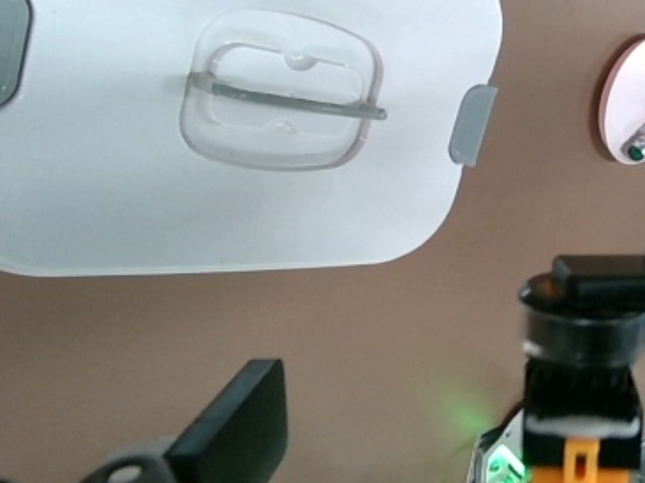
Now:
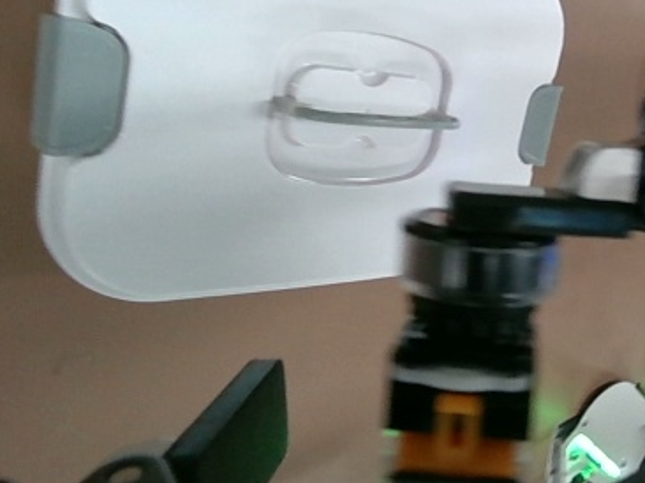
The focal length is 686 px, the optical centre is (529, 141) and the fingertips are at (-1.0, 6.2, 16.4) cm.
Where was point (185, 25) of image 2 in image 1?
out of view
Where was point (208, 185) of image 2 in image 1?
[114, 158]
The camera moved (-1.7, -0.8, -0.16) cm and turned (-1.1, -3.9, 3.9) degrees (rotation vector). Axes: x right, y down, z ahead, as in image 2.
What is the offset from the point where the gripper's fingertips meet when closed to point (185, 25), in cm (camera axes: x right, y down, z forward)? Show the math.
In image 1: out of view, so can't triangulate
Estimated depth ≈ 34.3 cm
Right of the camera = (x - centre x) * depth / focal length = (185 - 529) * 34.3 / 686 = -17.2 cm
Down from the camera = (y - centre y) * depth / focal length = (25 - 141) * 34.3 / 686 = -5.8 cm
From the fingertips = (right, down, depth) - fingertips = (-17.2, -5.8, 34.3) - (-1.0, 6.2, 16.4) = (-16.2, -12.0, 17.9) cm
Would the fingertips close on that exact spot? no
